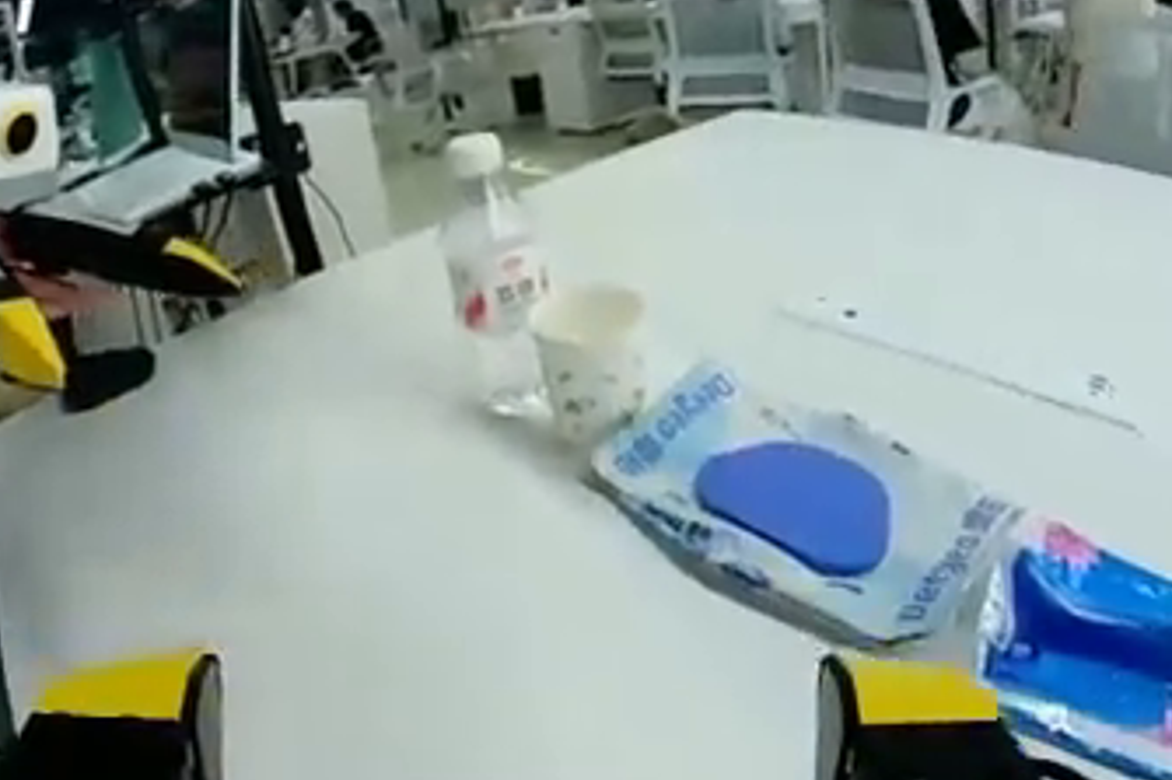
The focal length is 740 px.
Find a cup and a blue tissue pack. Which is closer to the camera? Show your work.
Cup: pixel (586, 344), depth ~ 38.4 cm
Blue tissue pack: pixel (795, 508), depth ~ 33.5 cm
Depths: 33.5 < 38.4
Closer to the camera: blue tissue pack
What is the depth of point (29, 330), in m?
0.256
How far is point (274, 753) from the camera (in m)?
0.269
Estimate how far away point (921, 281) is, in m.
0.538
